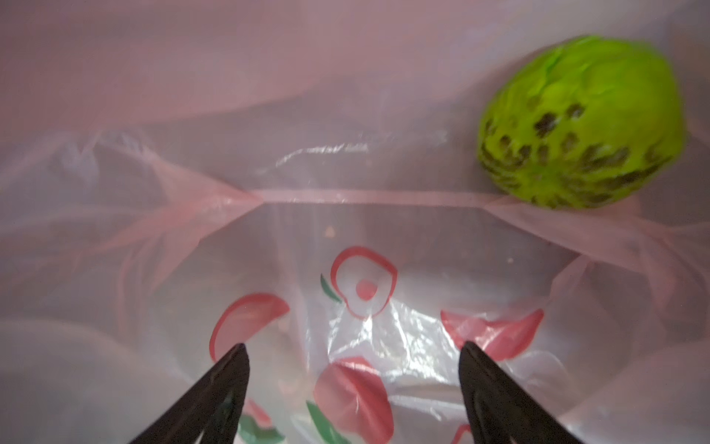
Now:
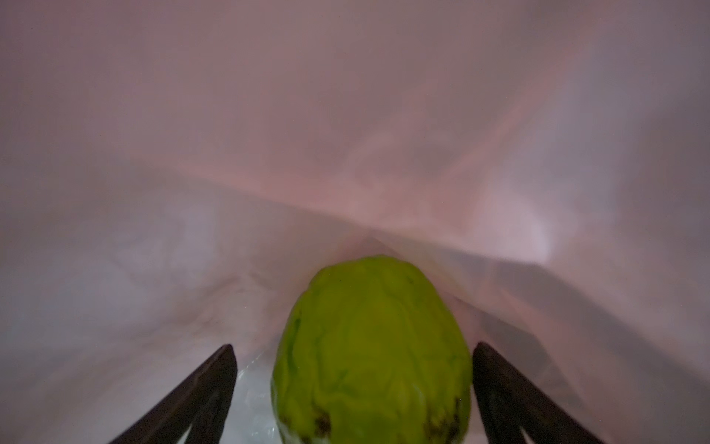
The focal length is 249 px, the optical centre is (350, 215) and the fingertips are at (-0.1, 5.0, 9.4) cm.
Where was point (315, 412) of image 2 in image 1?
[572, 102]
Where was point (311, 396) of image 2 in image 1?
[572, 94]
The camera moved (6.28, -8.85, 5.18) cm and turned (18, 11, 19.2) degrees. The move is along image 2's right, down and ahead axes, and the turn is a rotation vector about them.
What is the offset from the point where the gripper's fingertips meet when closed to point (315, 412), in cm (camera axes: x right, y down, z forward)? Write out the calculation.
Match in image 1: (572, 102)
Lens distortion: small
With the camera's turn undone = (572, 102) rotated by (-18, -11, -19.2) degrees = (455, 149)
Shift in y = 149 - 412 = -263 px
Pixels from centre = 149 - 215 = -66 px
Depth = (focal length × move down - pixels from centre × move ahead) / shift = (249 × (-8.85) - (-66) × 5.18) / (-263) = (-2203.65 - (-341.88)) / (-263) = -1861.77 / (-263) = 7.1 cm
Right of the camera ≈ -1.0 cm
Down from the camera ≈ 5.2 cm
From the fingertips = (right, down, depth) - fingertips = (-1.0, 5.2, 7.1) - (-0.1, 5.0, 9.4) = (-0.9, 0.2, -2.3) cm
If I closed now, would that point be between the fingertips? yes
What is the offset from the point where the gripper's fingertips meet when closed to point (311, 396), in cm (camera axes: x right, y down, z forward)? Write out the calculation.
Match in image 1: (572, 94)
Lens distortion: small
With the camera's turn undone = (572, 94) rotated by (-18, -11, -19.2) degrees = (452, 144)
Shift in y = 144 - 396 = -252 px
Pixels from centre = 144 - 215 = -71 px
Depth = (focal length × move down - pixels from centre × move ahead) / shift = (249 × (-8.85) - (-71) × 5.18) / (-252) = (-2203.65 - (-367.78)) / (-252) = -1835.87 / (-252) = 7.3 cm
Right of the camera ≈ -1.1 cm
Down from the camera ≈ 4.9 cm
From the fingertips = (right, down, depth) - fingertips = (-1.1, 4.9, 7.3) - (-0.1, 5.0, 9.4) = (-1.0, -0.1, -2.1) cm
If I closed now, would that point be between the fingertips? maybe
